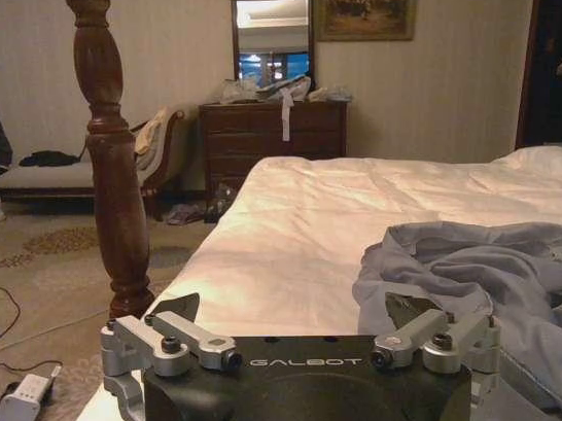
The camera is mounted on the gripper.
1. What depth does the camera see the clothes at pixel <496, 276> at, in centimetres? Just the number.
40.4
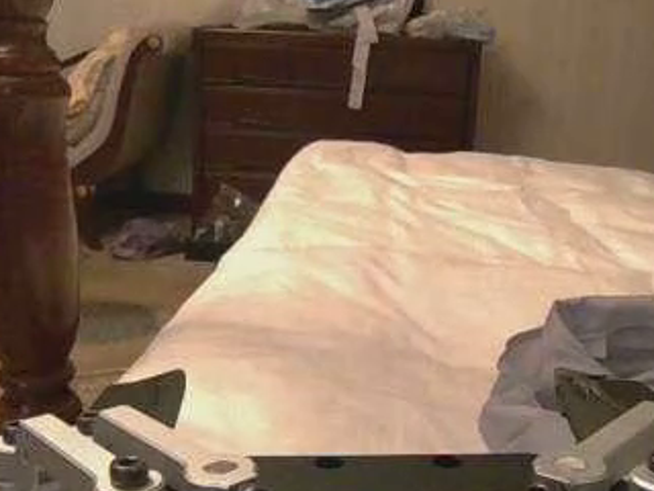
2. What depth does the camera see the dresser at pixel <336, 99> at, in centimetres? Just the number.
329.8
